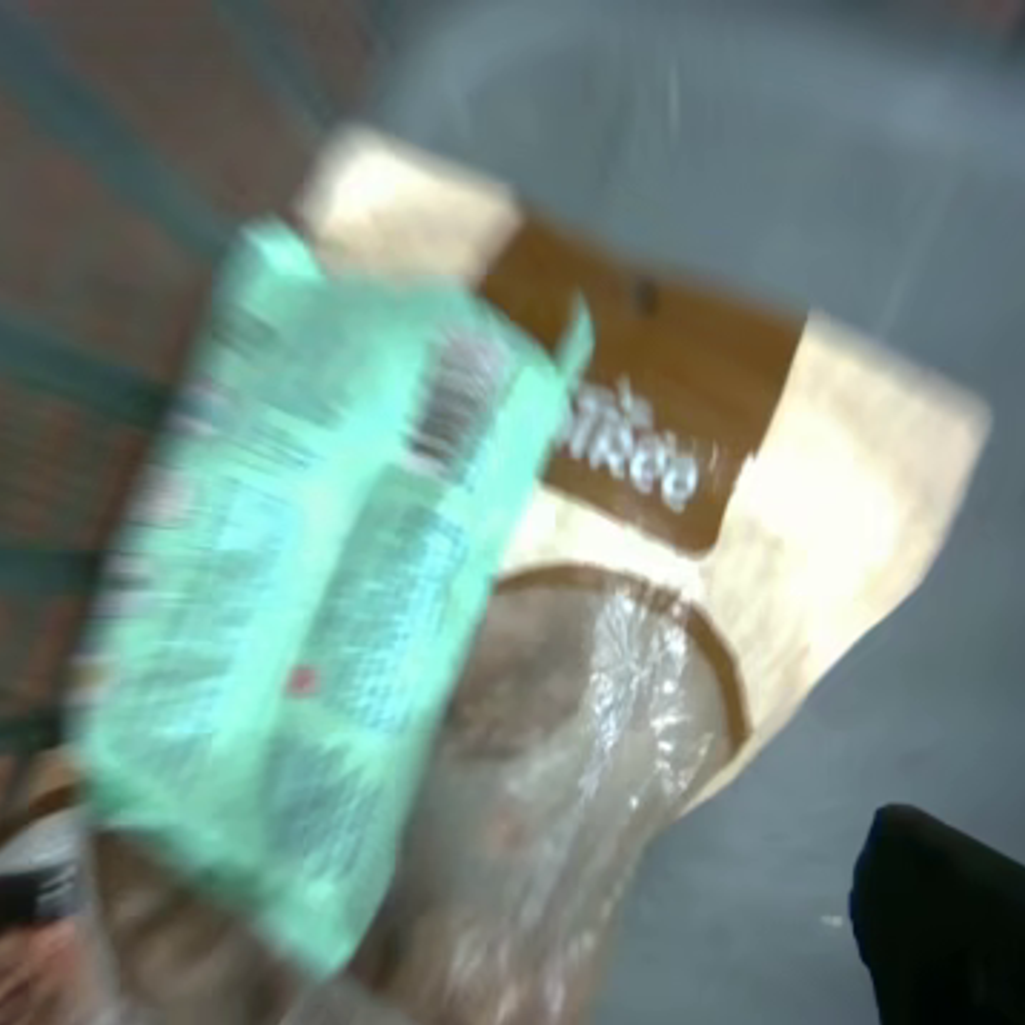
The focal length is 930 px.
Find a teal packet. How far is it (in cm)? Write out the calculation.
Location: (342, 473)
Edges: (189, 877), (413, 285)
Apparent size = √((413 − 189)² + (877 − 285)²) = 633 px
True size ≈ 12.4 cm
Depth = focal length × true size ÷ apparent size = 930 × 12.4 ÷ 633 = 18.2 cm
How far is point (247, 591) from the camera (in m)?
0.180
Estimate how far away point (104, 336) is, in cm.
16.6
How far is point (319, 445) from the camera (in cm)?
17.9
